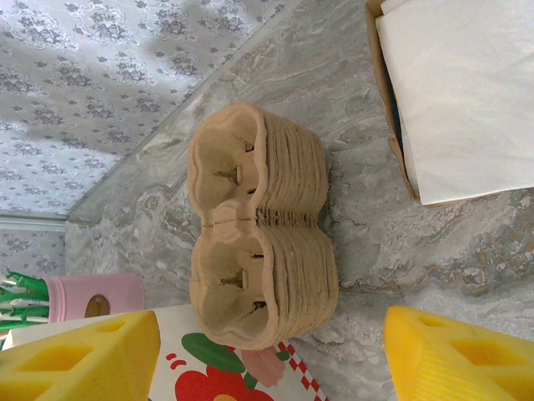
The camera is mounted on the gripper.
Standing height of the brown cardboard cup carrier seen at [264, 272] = 13.8 centimetres.
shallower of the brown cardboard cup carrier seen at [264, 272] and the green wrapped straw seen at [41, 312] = The brown cardboard cup carrier.
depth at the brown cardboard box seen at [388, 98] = 30.2 centimetres.
